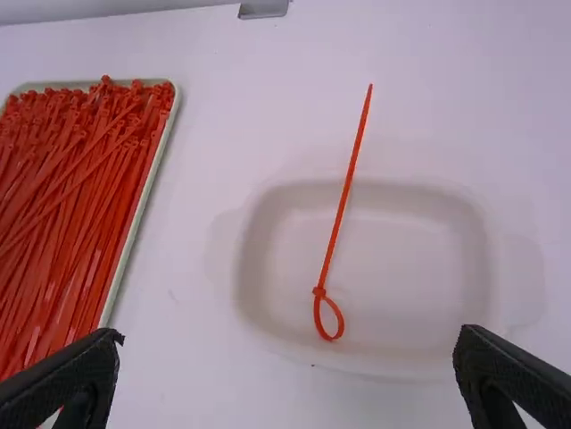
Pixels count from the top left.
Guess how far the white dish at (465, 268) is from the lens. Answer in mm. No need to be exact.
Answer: Looks like 267 millimetres.
